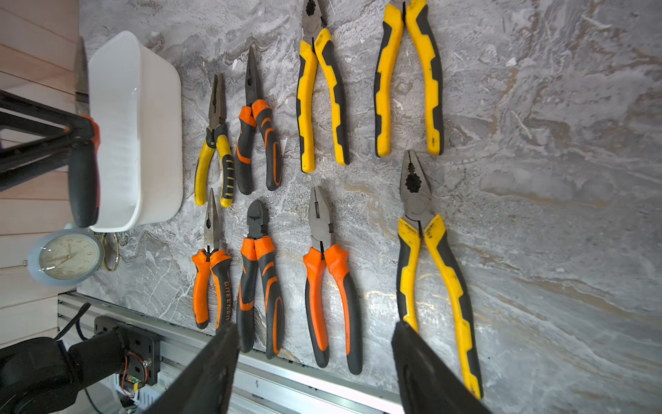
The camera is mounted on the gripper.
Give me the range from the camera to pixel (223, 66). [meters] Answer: 0.313
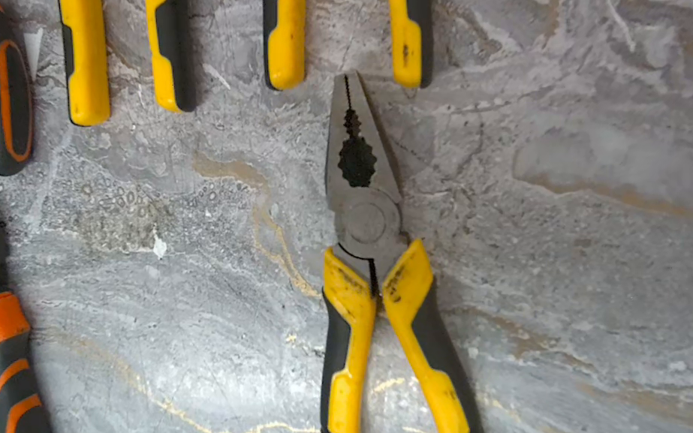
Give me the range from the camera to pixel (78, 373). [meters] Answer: 0.205
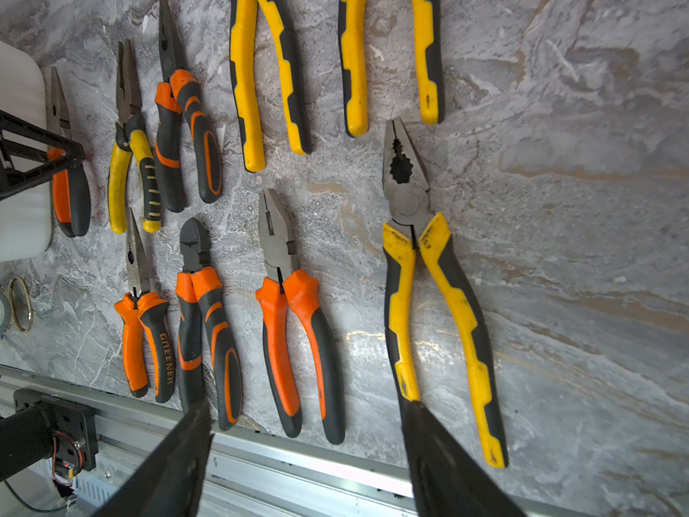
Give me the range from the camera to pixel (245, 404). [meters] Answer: 0.234
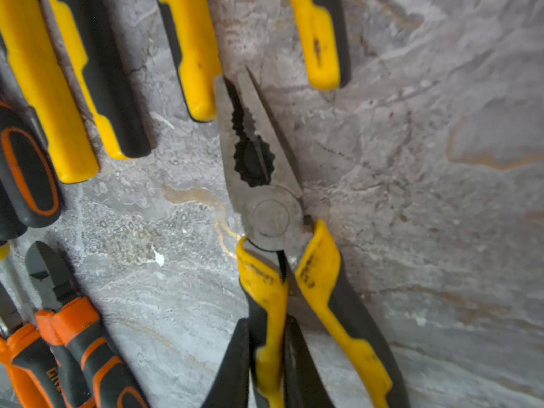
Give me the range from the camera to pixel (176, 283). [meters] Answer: 0.121
